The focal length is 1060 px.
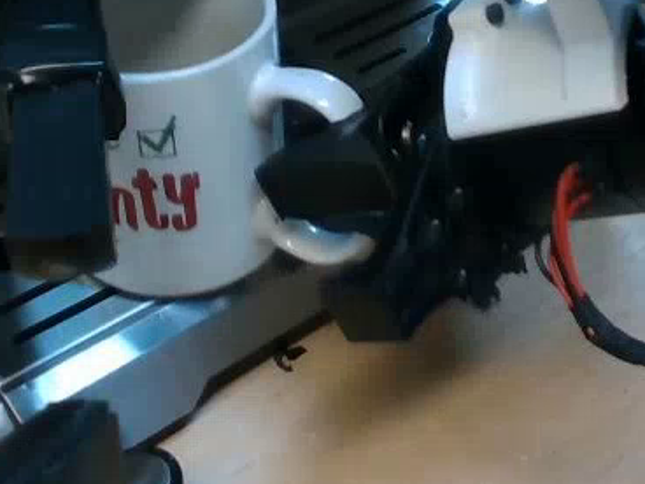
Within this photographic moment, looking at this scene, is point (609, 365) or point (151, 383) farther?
point (609, 365)

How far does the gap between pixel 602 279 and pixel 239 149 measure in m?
0.20

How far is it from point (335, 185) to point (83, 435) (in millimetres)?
208

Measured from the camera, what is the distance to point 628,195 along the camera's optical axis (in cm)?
26.8

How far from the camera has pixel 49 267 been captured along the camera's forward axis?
22.0 cm

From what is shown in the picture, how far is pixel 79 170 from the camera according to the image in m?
0.23

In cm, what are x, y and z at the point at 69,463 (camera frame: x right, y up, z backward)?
(-2.4, -2.1, -10.3)

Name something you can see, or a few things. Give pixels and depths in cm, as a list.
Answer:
- slotted drip tray [67, 323]: 37.5 cm
- white mug [183, 121]: 32.6 cm

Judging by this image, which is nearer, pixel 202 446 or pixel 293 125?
pixel 293 125

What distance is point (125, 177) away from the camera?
34.0 centimetres

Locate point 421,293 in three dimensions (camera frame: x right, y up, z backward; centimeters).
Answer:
(2.5, -1.3, -26.5)

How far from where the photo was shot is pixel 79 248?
21.8 cm

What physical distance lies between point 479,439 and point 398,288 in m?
0.17

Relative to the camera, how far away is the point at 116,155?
333 millimetres

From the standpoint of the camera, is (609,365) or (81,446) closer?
(81,446)

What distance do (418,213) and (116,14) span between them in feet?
0.48

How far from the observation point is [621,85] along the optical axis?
0.25m

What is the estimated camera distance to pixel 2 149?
42.7 cm
